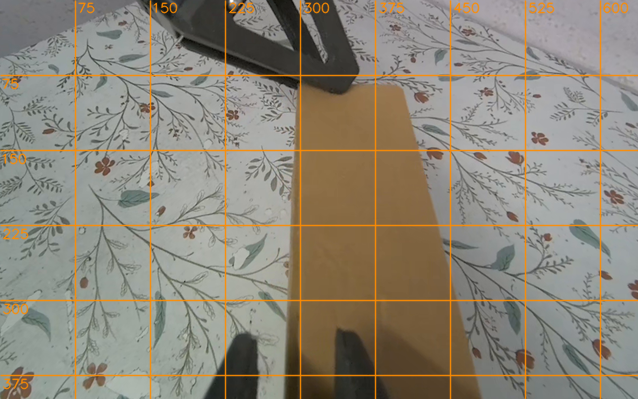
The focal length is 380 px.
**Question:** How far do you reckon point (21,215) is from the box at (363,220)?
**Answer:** About 12.1 inches

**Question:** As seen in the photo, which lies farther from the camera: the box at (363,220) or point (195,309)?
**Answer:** Point (195,309)

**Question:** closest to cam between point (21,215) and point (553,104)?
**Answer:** Point (21,215)

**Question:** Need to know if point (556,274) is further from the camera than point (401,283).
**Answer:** Yes

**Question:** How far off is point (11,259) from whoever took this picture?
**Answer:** About 11.2 inches

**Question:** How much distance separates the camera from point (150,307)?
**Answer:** About 10.7 inches

